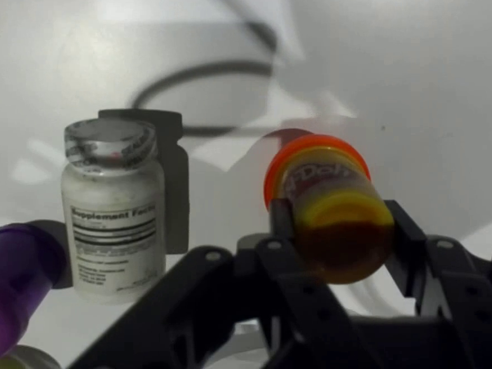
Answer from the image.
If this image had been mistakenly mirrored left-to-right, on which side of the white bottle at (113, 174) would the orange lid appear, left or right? left
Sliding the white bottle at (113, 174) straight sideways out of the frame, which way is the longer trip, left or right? right
